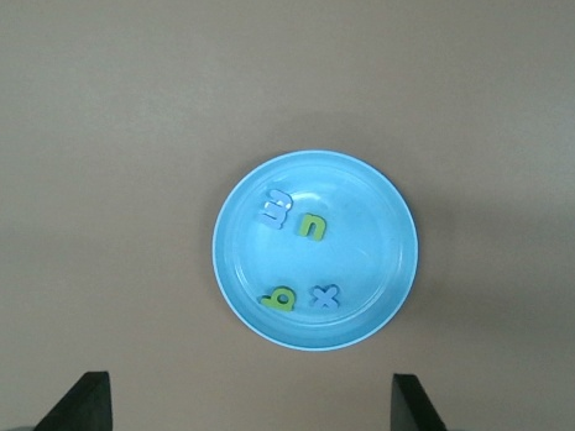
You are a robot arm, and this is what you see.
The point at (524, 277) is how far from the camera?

Roughly 484 millimetres

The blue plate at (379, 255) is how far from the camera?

Roughly 484 millimetres

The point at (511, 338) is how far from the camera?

Roughly 493 millimetres

